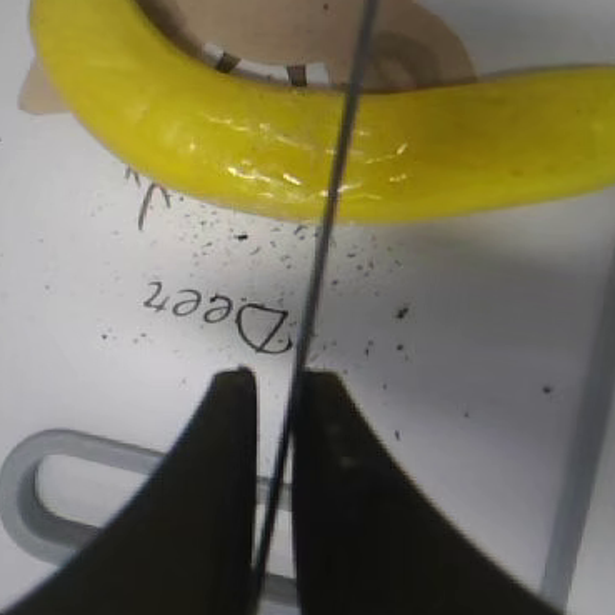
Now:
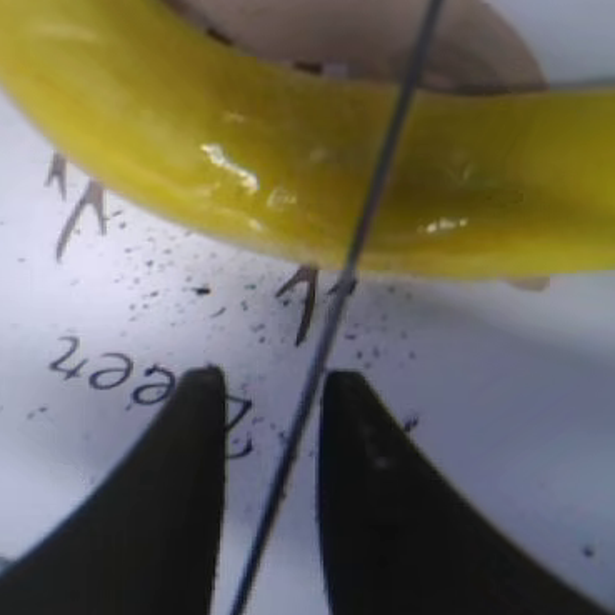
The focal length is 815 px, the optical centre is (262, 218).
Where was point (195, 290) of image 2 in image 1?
[237, 237]
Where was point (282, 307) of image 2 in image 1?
[300, 241]
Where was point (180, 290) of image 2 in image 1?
[227, 239]
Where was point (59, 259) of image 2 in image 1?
[140, 228]
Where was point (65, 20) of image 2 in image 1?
[121, 63]
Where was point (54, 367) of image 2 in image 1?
[147, 305]
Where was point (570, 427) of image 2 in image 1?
[523, 302]
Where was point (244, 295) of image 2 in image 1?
[272, 236]
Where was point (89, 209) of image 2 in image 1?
[157, 190]
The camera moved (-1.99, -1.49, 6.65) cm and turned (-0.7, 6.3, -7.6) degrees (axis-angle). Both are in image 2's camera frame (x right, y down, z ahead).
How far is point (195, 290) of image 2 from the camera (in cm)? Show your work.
Same point in image 1: (237, 237)
Lens distortion: small
Without the rotation = (237, 237) rotated by (0.7, -6.3, 7.6) degrees = (145, 218)
Parallax in y = 218 - 290 = -72 px
Pixels from centre = 218 - 218 = 0 px
Depth = (focal length · move down - pixels from centre · move ahead) / parallax = (815 · (-1.49) - 0 · 6.65) / (-72) = (-1214.35 - 0) / (-72) = -1214.35 / (-72) = 16.9 cm
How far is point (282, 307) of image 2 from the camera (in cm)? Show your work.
Same point in image 1: (300, 241)
Lens distortion: small
Without the rotation = (300, 241) rotated by (0.7, -6.3, 7.6) degrees = (208, 230)
Parallax in y = 230 - 307 = -77 px
Pixels from centre = 230 - 218 = 12 px
Depth = (focal length · move down - pixels from centre · move ahead) / parallax = (815 · (-1.49) - 12 · 6.65) / (-77) = (-1214.35 - 79.8) / (-77) = -1294.15 / (-77) = 16.8 cm
